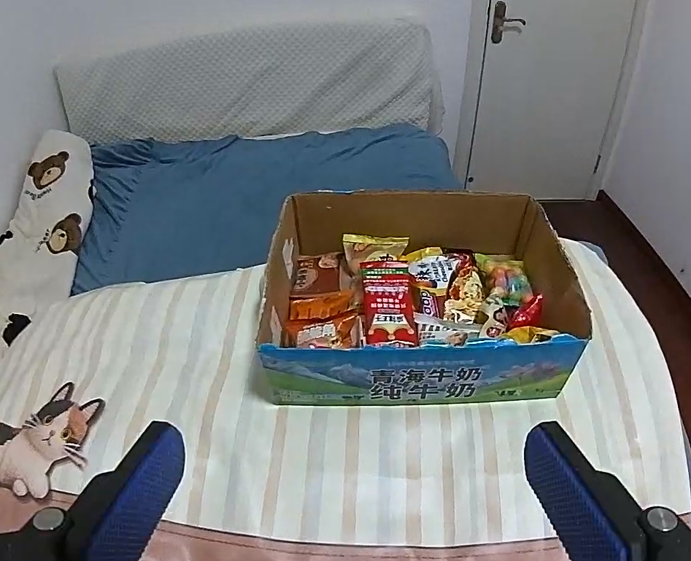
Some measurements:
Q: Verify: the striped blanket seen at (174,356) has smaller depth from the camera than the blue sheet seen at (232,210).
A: yes
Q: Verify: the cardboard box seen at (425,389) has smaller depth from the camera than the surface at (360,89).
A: yes
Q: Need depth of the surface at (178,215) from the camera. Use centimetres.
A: approximately 133.0 cm
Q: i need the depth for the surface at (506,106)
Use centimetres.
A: approximately 185.9 cm
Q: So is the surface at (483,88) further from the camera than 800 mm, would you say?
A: yes
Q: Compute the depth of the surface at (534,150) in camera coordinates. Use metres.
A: approximately 2.039 m
